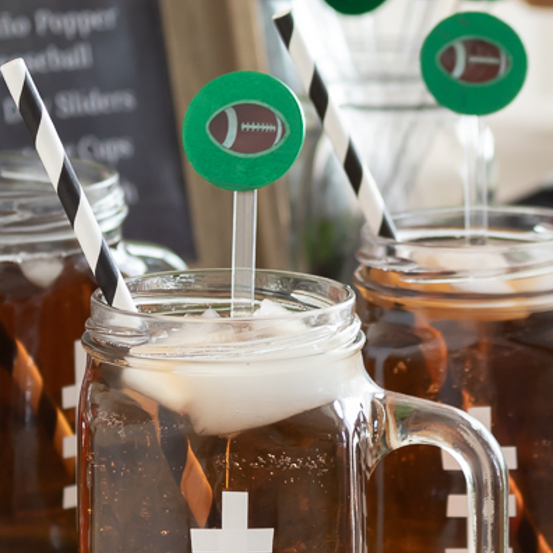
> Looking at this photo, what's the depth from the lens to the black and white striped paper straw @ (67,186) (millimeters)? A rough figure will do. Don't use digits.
five hundred ninety-one millimetres
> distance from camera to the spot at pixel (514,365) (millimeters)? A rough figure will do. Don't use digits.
six hundred forty-seven millimetres
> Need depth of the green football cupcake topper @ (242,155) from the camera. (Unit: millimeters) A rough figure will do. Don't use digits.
five hundred seventy-eight millimetres
